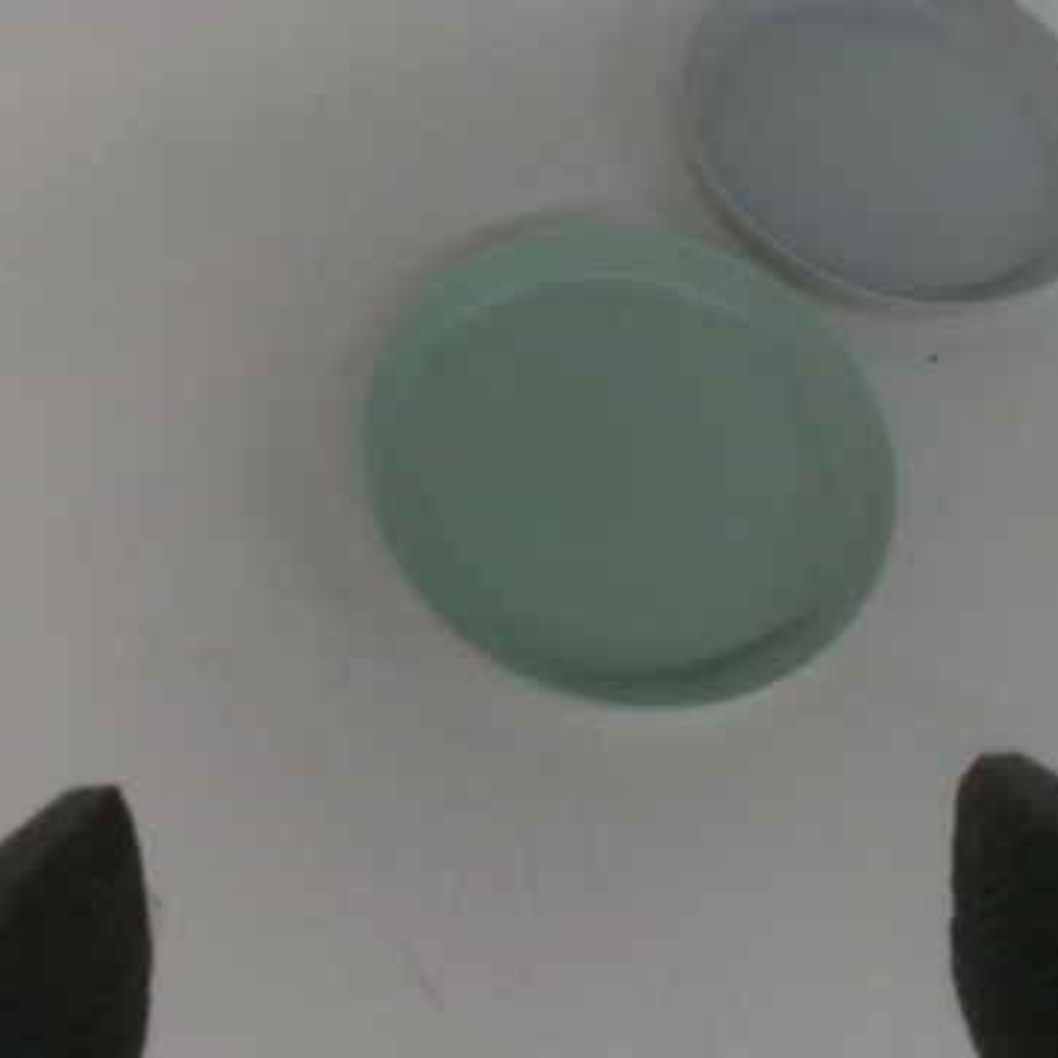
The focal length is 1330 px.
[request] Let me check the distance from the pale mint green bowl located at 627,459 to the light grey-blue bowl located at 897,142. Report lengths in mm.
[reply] Roughly 228 millimeters
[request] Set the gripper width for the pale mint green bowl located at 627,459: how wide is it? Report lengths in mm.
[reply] Roughly 182 millimeters
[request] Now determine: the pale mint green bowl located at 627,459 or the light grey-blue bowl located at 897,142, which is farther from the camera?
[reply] The light grey-blue bowl
